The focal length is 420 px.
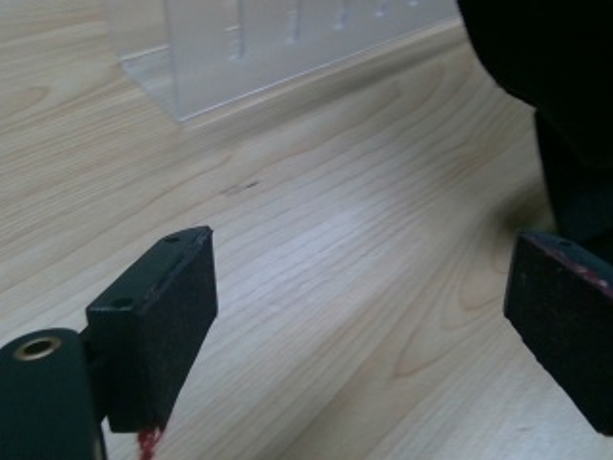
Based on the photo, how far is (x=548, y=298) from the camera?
8.7 cm

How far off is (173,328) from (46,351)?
0.81 inches

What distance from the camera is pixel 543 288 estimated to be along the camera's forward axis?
0.089 m

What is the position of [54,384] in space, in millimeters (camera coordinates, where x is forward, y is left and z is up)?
(57, 34, -21)

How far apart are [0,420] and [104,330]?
18mm

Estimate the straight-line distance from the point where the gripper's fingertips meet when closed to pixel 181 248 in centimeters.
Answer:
4.7

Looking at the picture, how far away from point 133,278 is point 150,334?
1.2 cm

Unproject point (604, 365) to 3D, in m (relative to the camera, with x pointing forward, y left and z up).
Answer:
(0.072, -0.054, -0.024)

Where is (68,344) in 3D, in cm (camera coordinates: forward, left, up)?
(6.5, 3.7, -1.8)

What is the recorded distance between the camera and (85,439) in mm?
49

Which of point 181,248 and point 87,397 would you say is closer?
point 87,397

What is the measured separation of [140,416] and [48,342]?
0.020 m

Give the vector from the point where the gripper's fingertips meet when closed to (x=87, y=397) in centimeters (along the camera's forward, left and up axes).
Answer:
(-5.8, 4.3, -1.4)

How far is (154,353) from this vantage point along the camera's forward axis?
72 mm

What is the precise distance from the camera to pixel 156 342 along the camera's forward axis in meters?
0.072

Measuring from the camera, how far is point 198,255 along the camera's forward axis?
3.58 inches

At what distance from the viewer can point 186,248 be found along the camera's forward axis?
0.089 meters

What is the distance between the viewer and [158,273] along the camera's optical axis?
0.257ft

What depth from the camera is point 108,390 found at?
0.228ft
